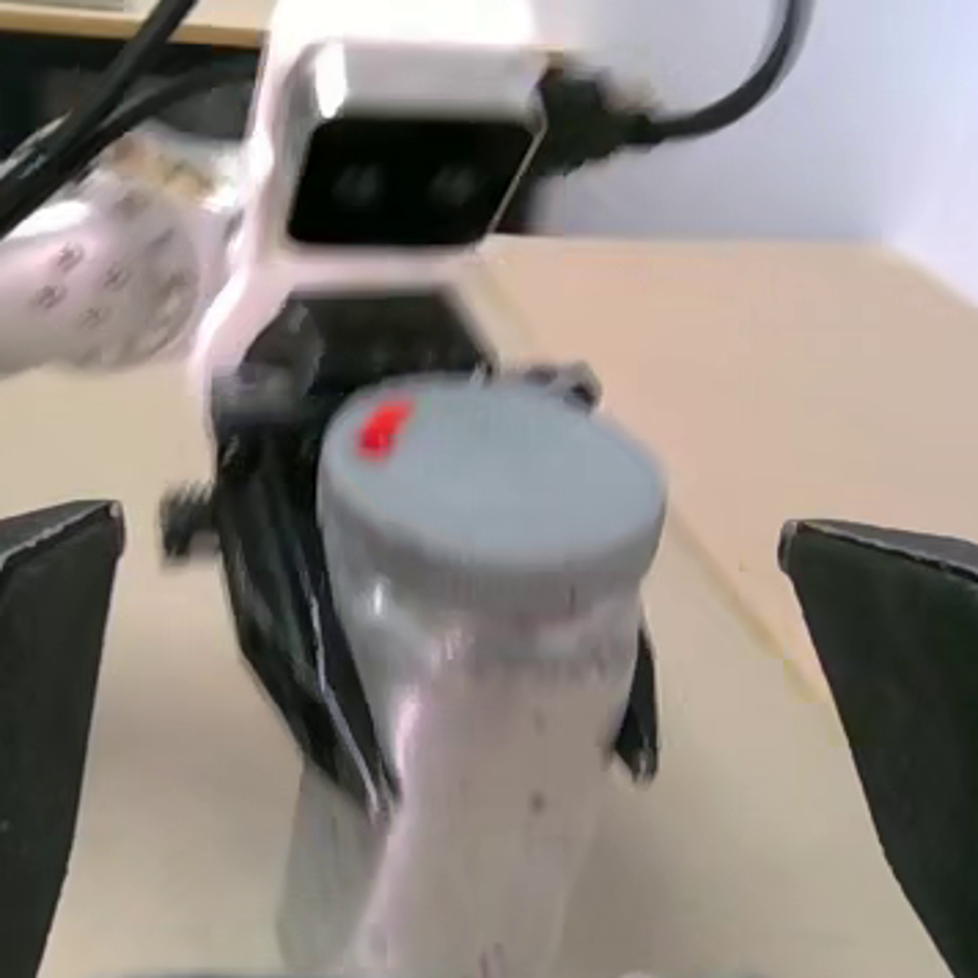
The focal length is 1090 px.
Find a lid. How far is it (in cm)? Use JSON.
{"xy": [493, 495], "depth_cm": 15.4}
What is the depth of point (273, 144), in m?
0.200
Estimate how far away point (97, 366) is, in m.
0.292
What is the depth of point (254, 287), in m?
0.215
